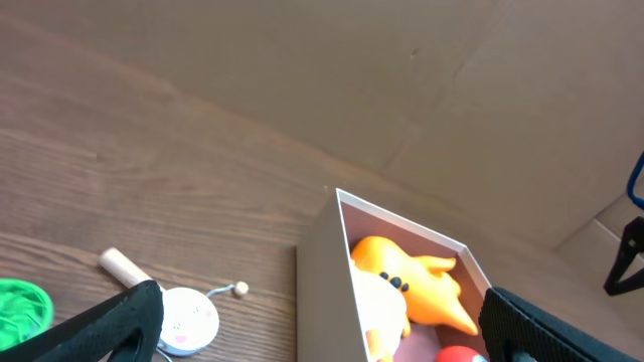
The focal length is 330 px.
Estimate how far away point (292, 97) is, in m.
0.59
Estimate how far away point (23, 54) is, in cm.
39.8
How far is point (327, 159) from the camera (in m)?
0.63
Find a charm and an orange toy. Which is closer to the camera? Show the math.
Charm: pixel (189, 321), depth: about 23.8 cm
Orange toy: pixel (413, 287), depth: about 34.0 cm
Depths: 23.8 < 34.0
Closer: charm
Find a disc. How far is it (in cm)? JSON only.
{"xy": [20, 306], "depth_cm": 18.2}
